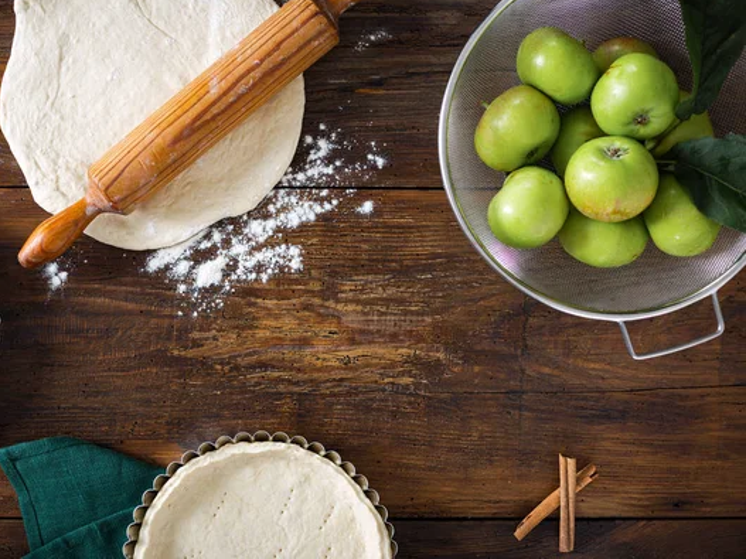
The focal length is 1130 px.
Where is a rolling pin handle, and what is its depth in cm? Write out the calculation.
Position in the image: (57, 234)
Edge pixels: (21, 263), (92, 205)
Apparent size = sqrt((92 - 21)^2 + (263 - 205)^2) = 92 px
Physical size ≈ 7.2 cm
Distance = focal length * physical size / apparent size = 1130 * 7.2 / 92 = 88.4 cm
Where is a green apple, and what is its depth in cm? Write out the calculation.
Position in the image: (612, 179)
Edge pixels: (566, 184), (657, 173)
Apparent size = sqrt((657 - 566)^2 + (184 - 173)^2) = 92 px
Physical size ≈ 6.6 cm
Distance = focal length * physical size / apparent size = 1130 * 6.6 / 92 = 81.1 cm
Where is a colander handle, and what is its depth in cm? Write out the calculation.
Position in the image: (677, 347)
Edge pixels: (629, 351), (724, 321)
Apparent size = sqrt((724 - 629)^2 + (351 - 321)^2) = 100 px
Physical size ≈ 8.1 cm
Distance = focal length * physical size / apparent size = 1130 * 8.1 / 100 = 91.5 cm
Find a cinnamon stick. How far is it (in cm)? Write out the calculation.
Position in the image: (564, 504)
Edge pixels: (561, 454), (565, 552)
Apparent size = sqrt((565 - 561)^2 + (552 - 454)^2) = 98 px
Physical size ≈ 8.3 cm
Distance = focal length * physical size / apparent size = 1130 * 8.3 / 98 = 95.7 cm
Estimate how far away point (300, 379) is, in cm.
96.6
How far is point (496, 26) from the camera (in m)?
0.89
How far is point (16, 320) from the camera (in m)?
0.96
